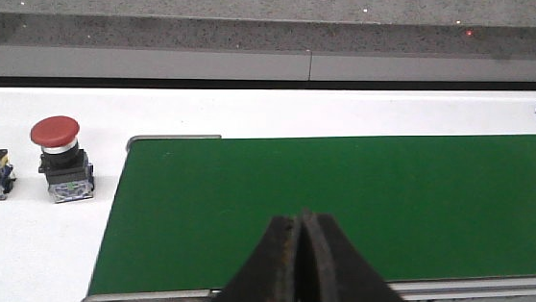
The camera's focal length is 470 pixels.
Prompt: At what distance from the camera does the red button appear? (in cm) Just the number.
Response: 41

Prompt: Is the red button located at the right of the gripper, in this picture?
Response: no

